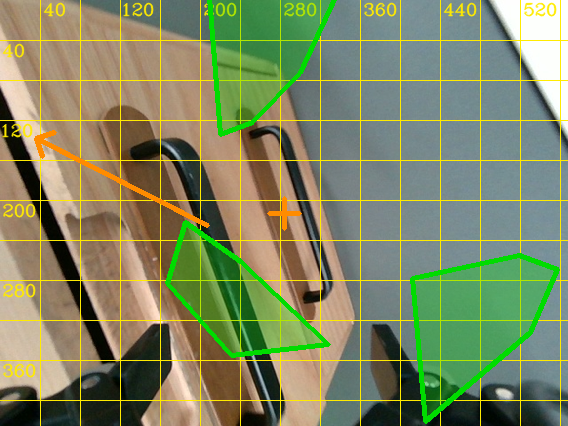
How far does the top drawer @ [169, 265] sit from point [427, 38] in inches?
Approx. 13.0 inches.
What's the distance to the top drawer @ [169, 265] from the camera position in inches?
Approx. 6.5 inches.
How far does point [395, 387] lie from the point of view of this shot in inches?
Approx. 4.0 inches.
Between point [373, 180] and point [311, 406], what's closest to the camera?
Point [311, 406].
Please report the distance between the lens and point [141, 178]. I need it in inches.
Approx. 6.4 inches.
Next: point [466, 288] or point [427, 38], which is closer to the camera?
Point [427, 38].
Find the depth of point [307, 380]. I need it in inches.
Approx. 11.7 inches.
